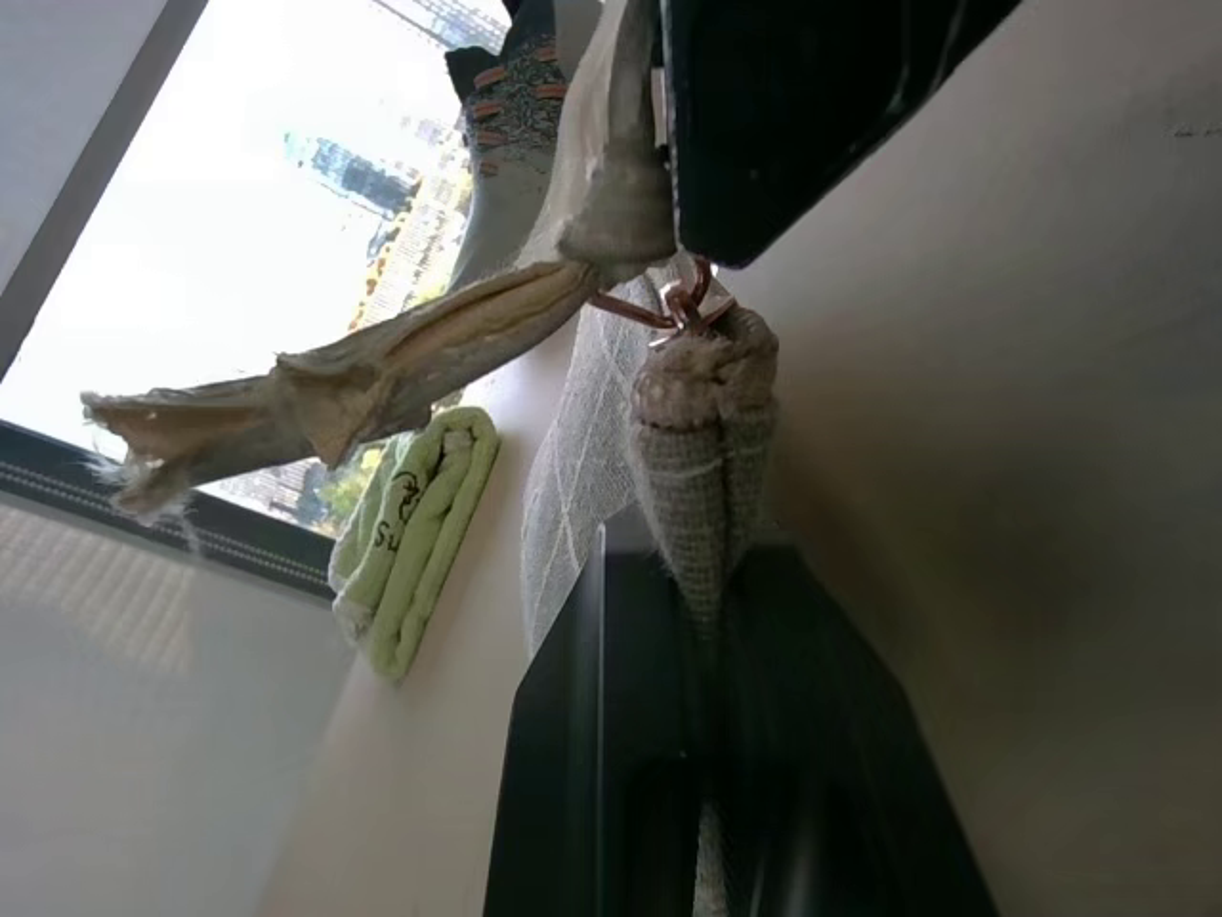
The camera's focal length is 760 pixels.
real length of the fabric at (396, 549) (cm)	13.5
